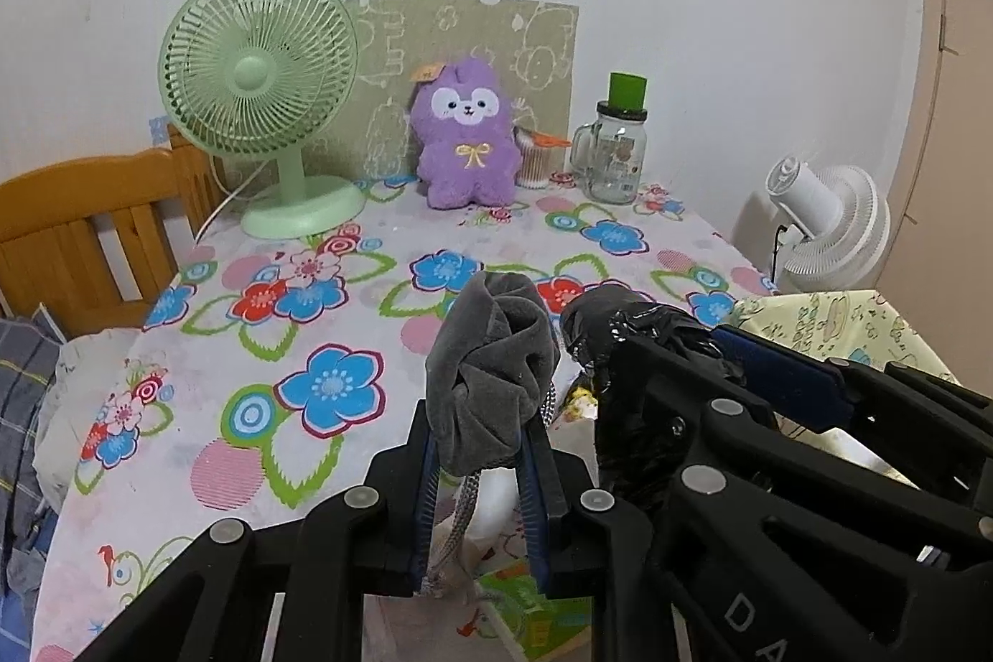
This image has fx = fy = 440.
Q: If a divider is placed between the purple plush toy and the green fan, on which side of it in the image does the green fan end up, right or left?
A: left
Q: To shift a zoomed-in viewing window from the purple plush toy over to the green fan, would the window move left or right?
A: left
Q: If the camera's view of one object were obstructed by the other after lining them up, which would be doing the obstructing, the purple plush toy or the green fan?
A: the green fan
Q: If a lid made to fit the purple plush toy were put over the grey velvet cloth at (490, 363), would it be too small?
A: no
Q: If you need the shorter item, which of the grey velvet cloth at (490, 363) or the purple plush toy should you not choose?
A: the purple plush toy
